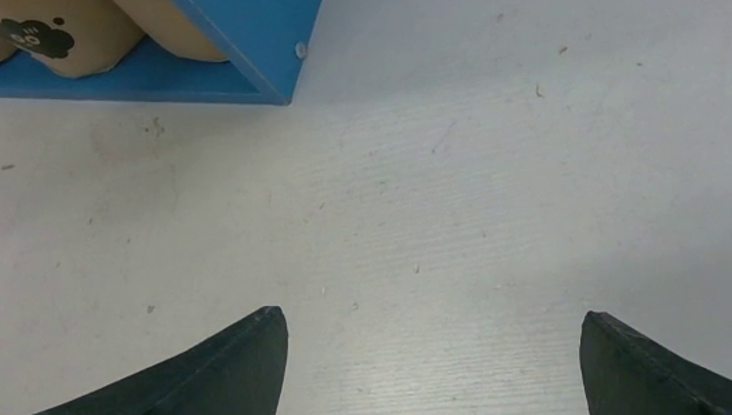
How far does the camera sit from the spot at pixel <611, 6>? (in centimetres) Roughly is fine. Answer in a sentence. From the lens, the spot at pixel <611, 6> is about 33 cm away.
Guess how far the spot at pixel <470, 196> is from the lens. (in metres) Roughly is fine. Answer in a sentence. The estimated depth of the spot at pixel <470, 196> from the camera is 0.32 m.
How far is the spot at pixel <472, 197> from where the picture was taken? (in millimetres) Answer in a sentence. The depth of the spot at pixel <472, 197> is 314 mm.
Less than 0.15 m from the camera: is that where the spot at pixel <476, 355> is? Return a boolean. false
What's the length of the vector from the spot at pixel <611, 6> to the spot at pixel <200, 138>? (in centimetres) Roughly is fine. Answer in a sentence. Taking depth into account, the spot at pixel <611, 6> and the spot at pixel <200, 138> are 26 cm apart.
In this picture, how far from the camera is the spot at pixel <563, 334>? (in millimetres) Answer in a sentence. Along the camera's viewing axis, the spot at pixel <563, 334> is 269 mm out.
